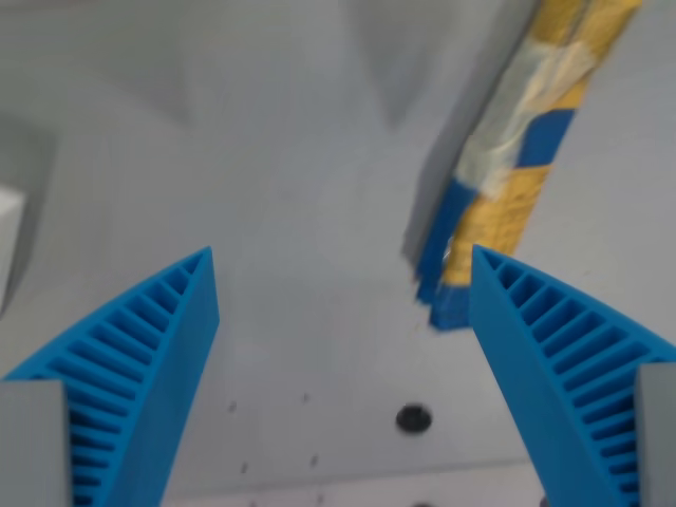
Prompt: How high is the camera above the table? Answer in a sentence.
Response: The camera is 26.7 centimeters above the table.

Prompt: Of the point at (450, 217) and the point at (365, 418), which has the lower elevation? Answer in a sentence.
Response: The one that's lower is the point at (365, 418).

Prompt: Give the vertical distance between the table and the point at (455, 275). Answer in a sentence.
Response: Measured up from the table, the point at (455, 275) is at 3.3 centimeters.

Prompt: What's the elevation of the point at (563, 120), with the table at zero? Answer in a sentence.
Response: Measured up from the table, the point at (563, 120) is at 1.5 centimeters.

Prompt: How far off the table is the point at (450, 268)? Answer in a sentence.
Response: The point at (450, 268) is 3.3 centimeters above the table.

